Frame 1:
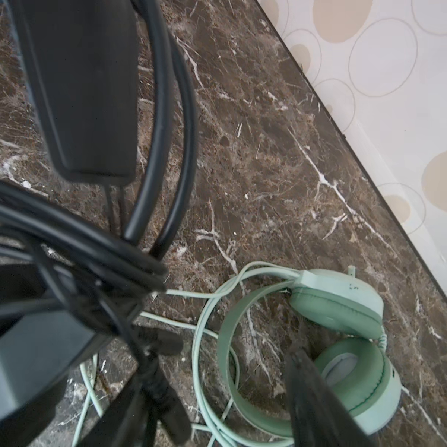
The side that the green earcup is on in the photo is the right.
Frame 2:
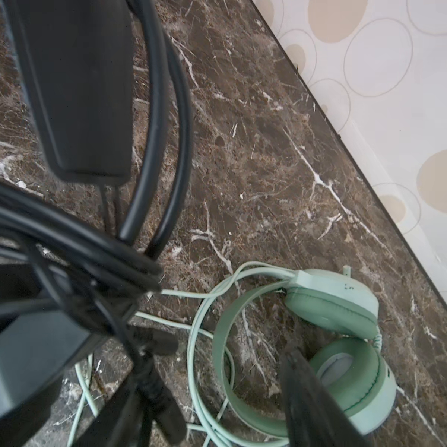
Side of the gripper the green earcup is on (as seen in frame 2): right
